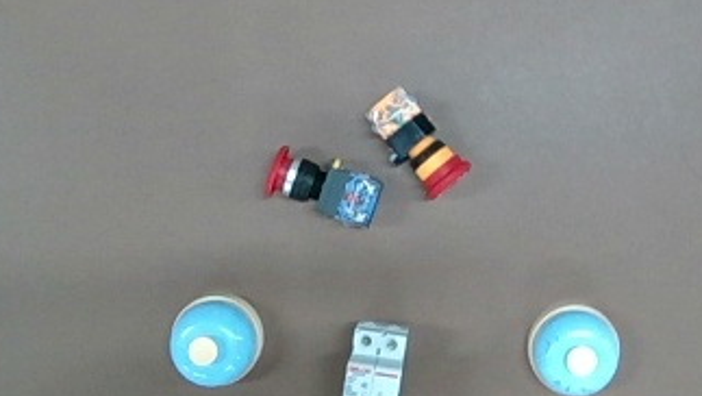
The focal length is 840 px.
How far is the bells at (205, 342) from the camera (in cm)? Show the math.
Physical size ~ 6.2 cm
Edges: (170, 342), (264, 342)
Size in the image = 264 - 170 = 94 px
Depth = focal length * physical size / size in the image = 840 * 6.2 / 94 = 55.4 cm
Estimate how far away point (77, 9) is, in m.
0.613
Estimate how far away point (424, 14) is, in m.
0.613
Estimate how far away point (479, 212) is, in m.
0.610
